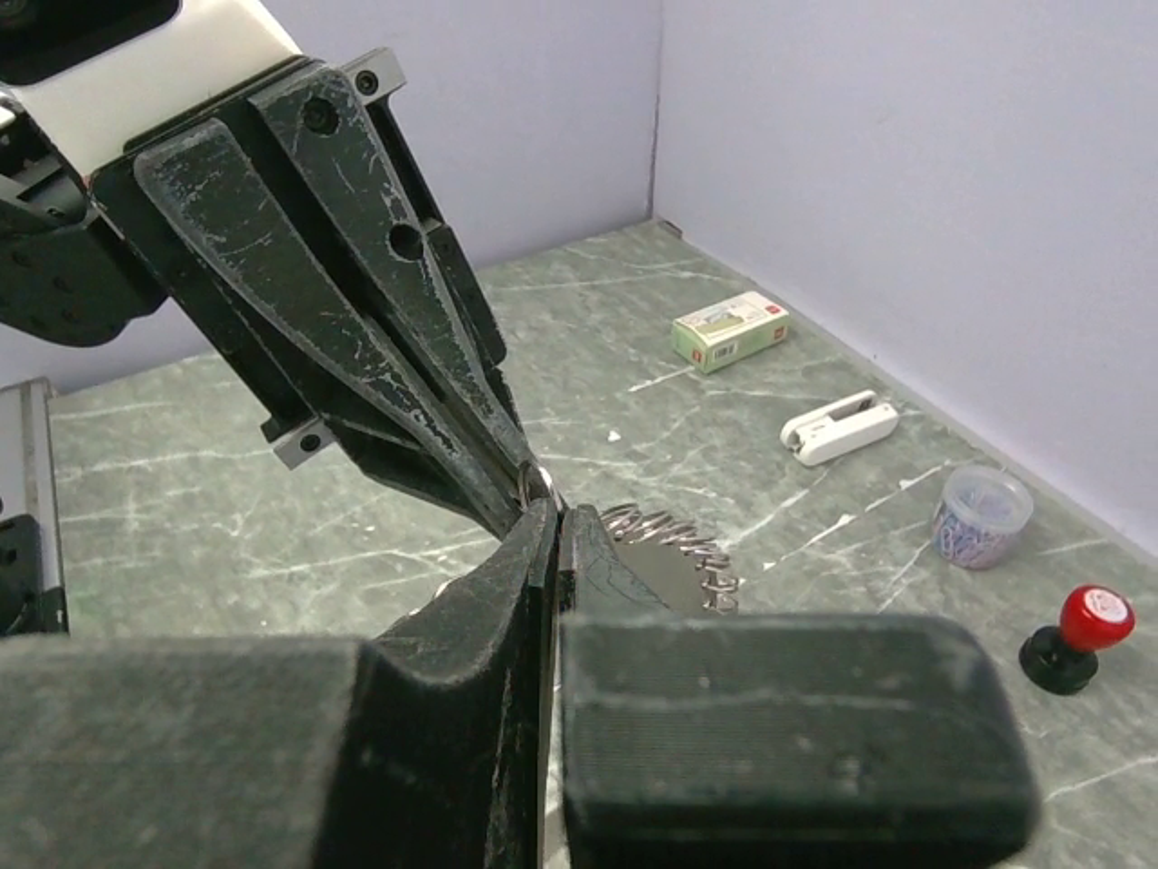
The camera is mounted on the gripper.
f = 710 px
From the camera's view, does the red-capped black knob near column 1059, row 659 sit to the right or to the left of the white clip?
A. left
B. right
-> B
Is the white clip wider than what fits between fingers that open to 3 in?
A. Yes
B. No
-> B
To put the white clip at the red-capped black knob, which way in the frame must it move? Select up or down.
A. down
B. up
-> A
